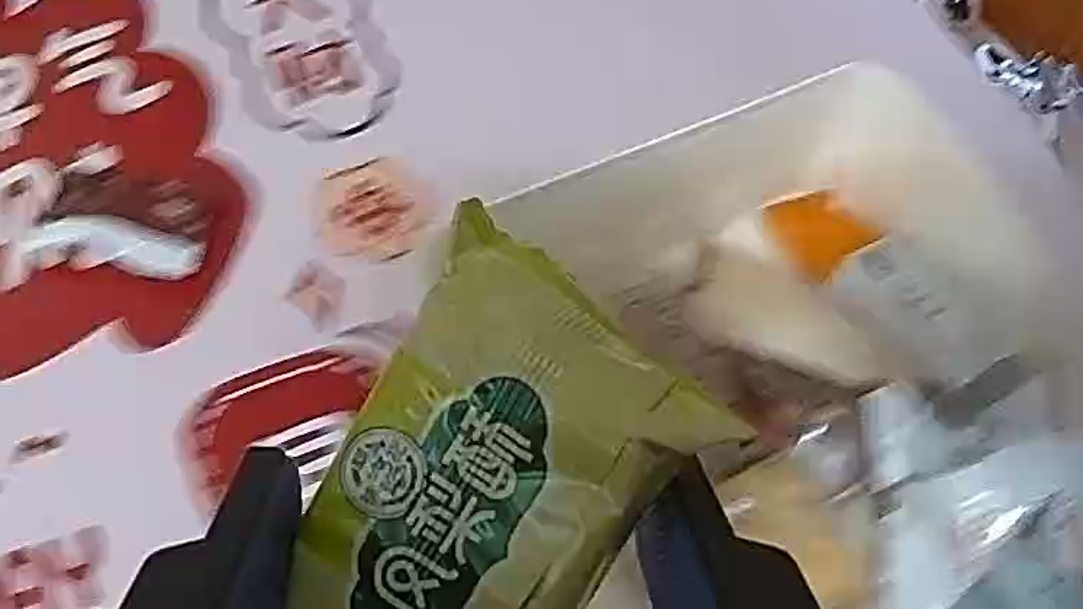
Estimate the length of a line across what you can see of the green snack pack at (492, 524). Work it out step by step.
Physical span ≈ 3.5 cm
Edge pixels: (351, 428), (591, 592)
Span in pixels = √((591 − 351)² + (592 − 428)²) = 291 px
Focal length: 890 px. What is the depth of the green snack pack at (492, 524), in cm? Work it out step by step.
Distance from the camera = focal length × physical span ÷ span in pixels = 890 × 3.5 ÷ 291 = 10.7 cm
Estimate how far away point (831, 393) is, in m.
0.334
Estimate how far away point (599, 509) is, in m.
0.099
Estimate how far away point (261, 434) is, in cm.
34.8
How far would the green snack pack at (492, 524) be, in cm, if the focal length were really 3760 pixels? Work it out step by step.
Distance from the camera = focal length × physical span ÷ span in pixels = 3760 × 3.5 ÷ 291 = 45.2 cm
